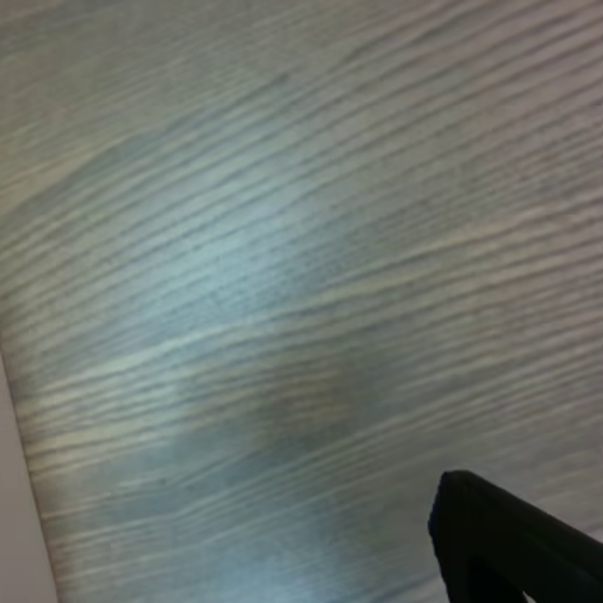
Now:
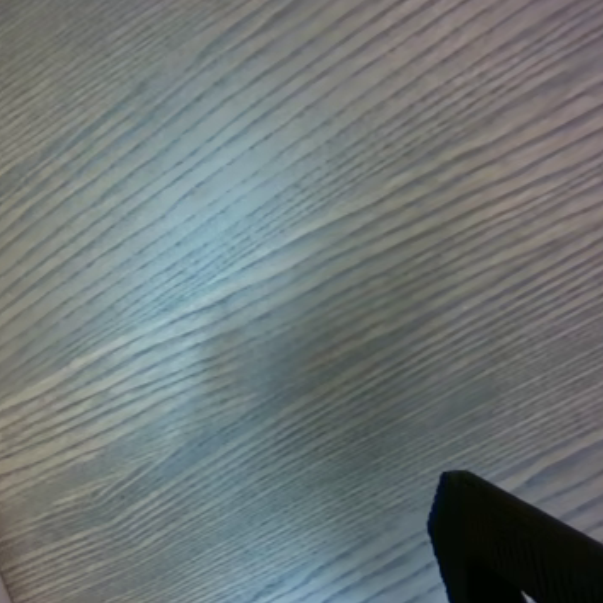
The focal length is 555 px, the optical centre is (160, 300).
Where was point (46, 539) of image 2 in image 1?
[103, 521]
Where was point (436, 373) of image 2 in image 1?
[540, 413]
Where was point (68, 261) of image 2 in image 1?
[176, 240]
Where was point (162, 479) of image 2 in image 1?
[237, 477]
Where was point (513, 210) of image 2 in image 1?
out of view
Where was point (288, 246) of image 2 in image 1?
[407, 261]
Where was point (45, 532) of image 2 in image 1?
[102, 513]
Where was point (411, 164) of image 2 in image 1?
[545, 200]
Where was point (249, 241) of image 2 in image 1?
[367, 249]
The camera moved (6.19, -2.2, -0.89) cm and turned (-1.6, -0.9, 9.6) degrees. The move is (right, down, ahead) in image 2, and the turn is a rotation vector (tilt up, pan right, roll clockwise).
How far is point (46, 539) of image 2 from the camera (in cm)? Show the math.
Match in image 1: (103, 521)
Lens distortion: small
Corrected for the turn = (103, 521) rotated by (1.6, 0.9, -9.6) degrees = (148, 509)
Disparity in x = 148 − 46 = 102 px
Pixels from centre = 148 − 160 = -12 px
Depth = (focal length × move right − pixels from centre × move ahead) ÷ disparity = (555 × 6.19 − (-12) × (-0.89)) ÷ 102 = (3435.45 − 10.68) ÷ 102 = 3424.77 ÷ 102 = 33.6 cm
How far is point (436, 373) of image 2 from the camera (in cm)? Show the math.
Match in image 1: (540, 413)
Lens distortion: small
Corrected for the turn = (540, 413) rotated by (1.6, 0.9, -9.6) degrees = (564, 332)
Disparity in x = 564 − 436 = 128 px
Pixels from centre = 564 − 160 = 404 px
Depth = (focal length × move right − pixels from centre × move ahead) ÷ disparity = (555 × 6.19 − 404 × (-0.89)) ÷ 128 = (3435.45 − (-359.56)) ÷ 128 = 3795.01 ÷ 128 = 29.6 cm
